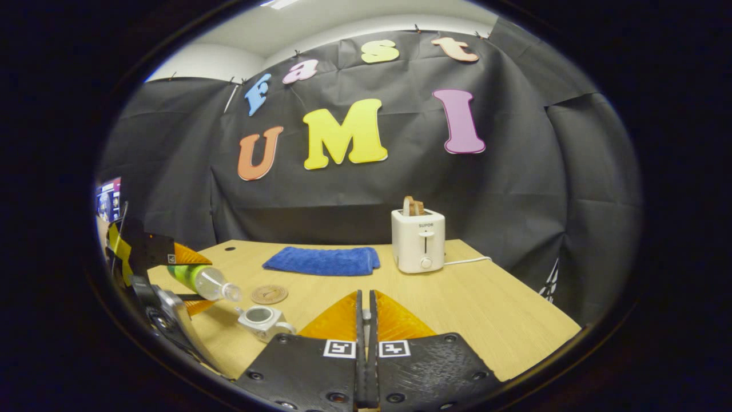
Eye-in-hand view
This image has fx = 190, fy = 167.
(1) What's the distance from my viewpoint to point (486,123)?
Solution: 49.8 cm
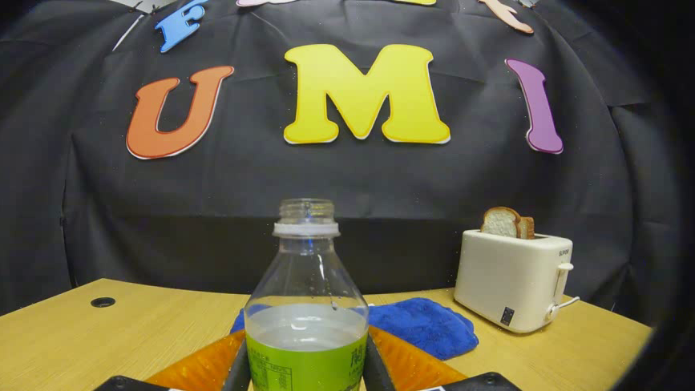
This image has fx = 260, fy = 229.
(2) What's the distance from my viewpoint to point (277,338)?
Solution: 8.1 cm
